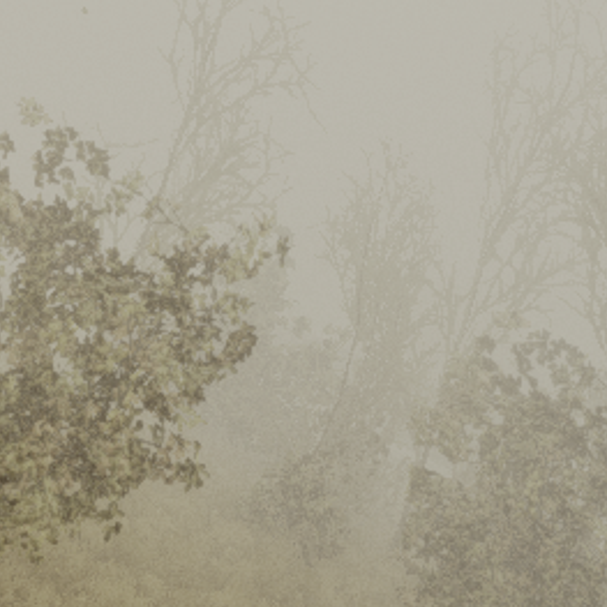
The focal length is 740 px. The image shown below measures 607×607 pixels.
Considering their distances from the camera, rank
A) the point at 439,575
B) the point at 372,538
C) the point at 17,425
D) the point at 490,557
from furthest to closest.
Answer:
the point at 372,538 → the point at 439,575 → the point at 490,557 → the point at 17,425

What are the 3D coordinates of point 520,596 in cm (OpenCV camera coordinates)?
(334, 439, 1293)

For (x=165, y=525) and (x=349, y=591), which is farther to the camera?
(x=349, y=591)

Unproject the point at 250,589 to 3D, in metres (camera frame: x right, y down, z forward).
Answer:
(-0.84, 4.06, 11.90)

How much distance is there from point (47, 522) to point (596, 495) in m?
8.12

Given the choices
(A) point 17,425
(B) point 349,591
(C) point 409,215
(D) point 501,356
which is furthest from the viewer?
(D) point 501,356

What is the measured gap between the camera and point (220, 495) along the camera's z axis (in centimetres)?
1648

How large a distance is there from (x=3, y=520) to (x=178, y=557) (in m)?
4.61

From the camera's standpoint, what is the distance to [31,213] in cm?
801

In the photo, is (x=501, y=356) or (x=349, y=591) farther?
(x=501, y=356)

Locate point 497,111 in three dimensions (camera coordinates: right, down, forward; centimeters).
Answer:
(523, -531, 1977)

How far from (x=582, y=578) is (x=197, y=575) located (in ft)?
19.1

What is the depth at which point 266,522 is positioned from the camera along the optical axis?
16.0 metres

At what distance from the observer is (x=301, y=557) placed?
51.3ft

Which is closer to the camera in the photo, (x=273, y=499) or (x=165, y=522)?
(x=165, y=522)

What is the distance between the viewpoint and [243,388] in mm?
23005

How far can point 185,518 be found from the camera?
532 inches

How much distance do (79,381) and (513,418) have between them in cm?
915

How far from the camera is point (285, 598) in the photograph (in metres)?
13.2

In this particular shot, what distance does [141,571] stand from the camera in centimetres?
1067

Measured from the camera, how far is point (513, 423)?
13076 mm

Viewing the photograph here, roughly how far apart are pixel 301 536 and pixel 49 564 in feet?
24.5

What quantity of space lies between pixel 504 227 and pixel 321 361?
6592 mm
